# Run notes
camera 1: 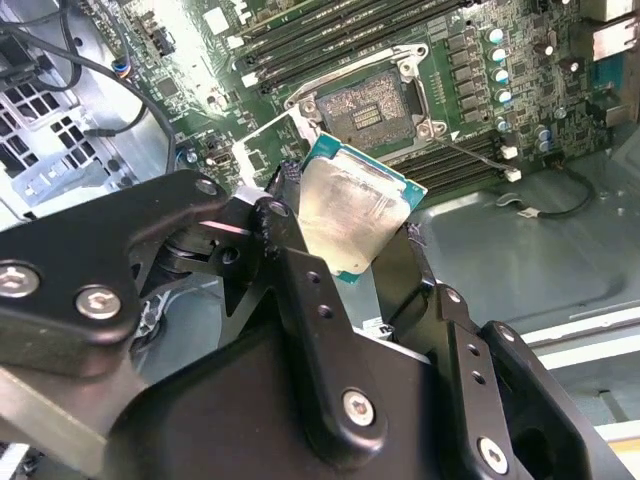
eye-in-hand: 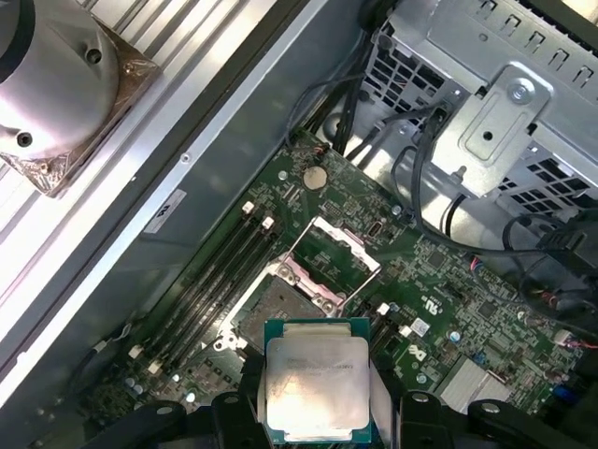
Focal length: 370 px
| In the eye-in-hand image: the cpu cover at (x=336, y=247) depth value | 312 millimeters |
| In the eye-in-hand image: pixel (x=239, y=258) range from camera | 308 millimeters |
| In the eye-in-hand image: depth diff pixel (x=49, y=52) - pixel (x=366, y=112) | -68 millimeters |
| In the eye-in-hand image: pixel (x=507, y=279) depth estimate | 319 millimeters |
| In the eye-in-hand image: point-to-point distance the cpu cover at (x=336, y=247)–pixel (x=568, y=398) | 220 millimeters |
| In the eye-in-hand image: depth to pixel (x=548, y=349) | 303 millimeters |
